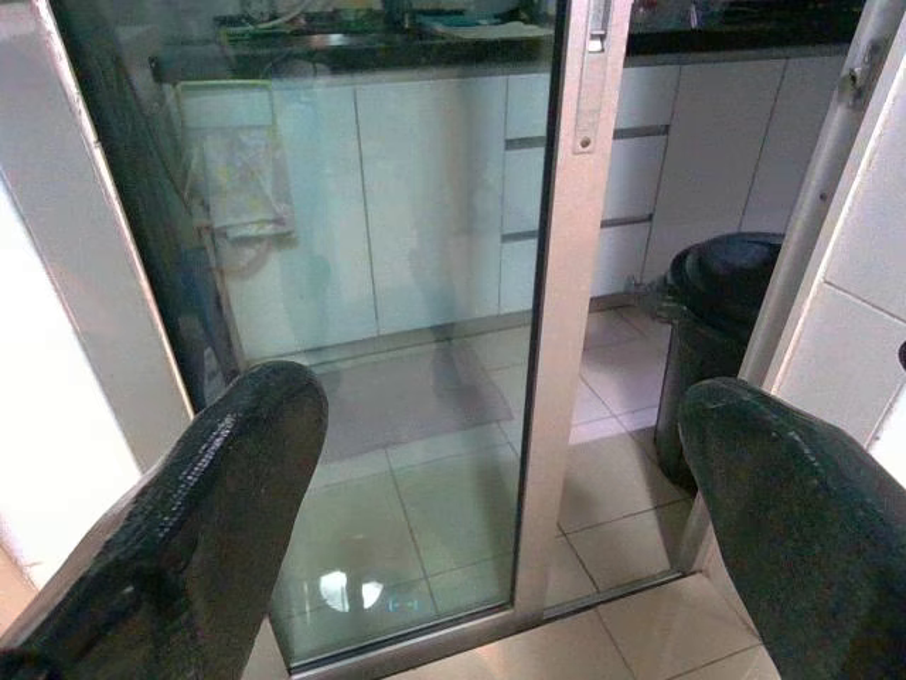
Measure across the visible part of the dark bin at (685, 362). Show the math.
Real size ≈ 46.9 cm
Edges: (656, 448), (730, 234)
Apparent size = √((730 - 656)² + (448 - 234)²) = 226 px
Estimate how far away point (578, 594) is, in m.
0.997
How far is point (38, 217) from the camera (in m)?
0.285
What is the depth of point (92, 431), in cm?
32.8
